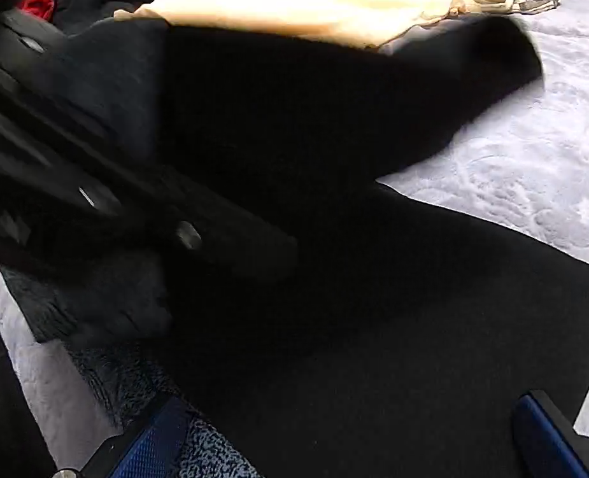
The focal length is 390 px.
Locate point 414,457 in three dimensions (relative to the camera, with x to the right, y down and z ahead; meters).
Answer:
(0.037, 0.069, 0.105)

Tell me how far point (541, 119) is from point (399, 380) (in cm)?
29.2

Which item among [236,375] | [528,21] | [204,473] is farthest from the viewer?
[528,21]

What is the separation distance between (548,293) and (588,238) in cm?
7.3

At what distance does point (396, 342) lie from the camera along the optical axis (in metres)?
0.139

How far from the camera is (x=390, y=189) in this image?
0.700 ft

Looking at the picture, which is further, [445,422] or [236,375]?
[236,375]

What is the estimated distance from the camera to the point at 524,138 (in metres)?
0.270

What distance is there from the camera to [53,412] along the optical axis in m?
0.181

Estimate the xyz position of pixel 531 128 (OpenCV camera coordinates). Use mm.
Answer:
(196, -100, 279)

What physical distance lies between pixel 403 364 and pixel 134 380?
117mm

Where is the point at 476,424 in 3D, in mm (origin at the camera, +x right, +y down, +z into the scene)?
(59, 61, 108)

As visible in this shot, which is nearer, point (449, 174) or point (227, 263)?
point (227, 263)

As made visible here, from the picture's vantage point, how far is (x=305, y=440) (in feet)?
0.390

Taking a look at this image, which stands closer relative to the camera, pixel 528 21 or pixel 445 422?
pixel 445 422

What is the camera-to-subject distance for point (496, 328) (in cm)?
13.3

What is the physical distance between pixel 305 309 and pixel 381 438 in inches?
2.49

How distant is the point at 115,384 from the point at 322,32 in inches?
25.06

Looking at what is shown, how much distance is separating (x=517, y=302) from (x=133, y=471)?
148 mm

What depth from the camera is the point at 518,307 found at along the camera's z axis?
0.137 metres

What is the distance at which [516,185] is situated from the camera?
0.223 m

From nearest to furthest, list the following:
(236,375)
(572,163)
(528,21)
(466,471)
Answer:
(466,471) < (236,375) < (572,163) < (528,21)

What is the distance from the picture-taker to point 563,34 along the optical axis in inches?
20.78
